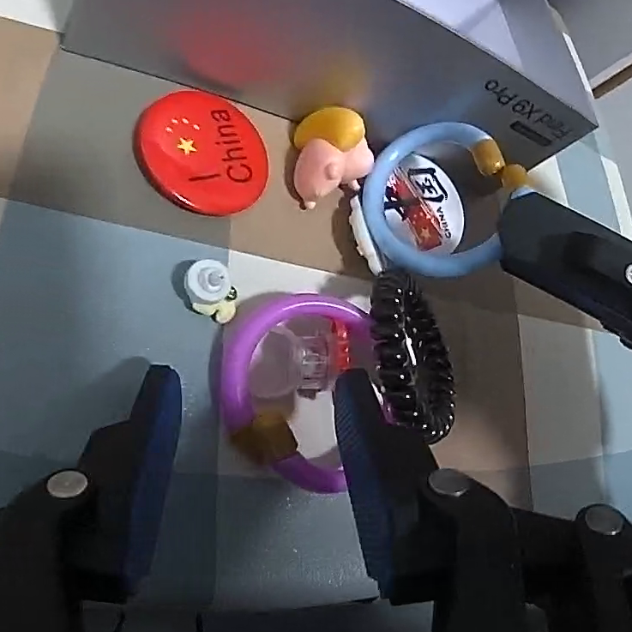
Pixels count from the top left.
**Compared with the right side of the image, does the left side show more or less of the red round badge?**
more

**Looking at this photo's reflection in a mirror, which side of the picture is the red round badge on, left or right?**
right

